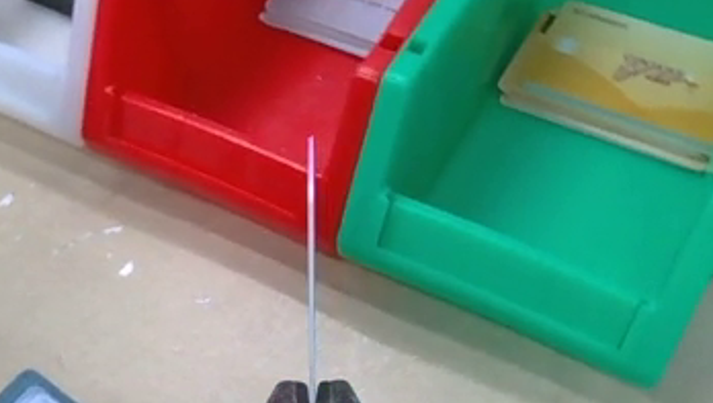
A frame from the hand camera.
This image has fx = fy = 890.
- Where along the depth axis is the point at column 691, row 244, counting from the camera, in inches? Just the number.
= 10.8
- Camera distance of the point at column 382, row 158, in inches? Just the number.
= 12.2
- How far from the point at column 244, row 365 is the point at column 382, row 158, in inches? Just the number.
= 3.7
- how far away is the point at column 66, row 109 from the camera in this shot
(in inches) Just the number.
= 14.4
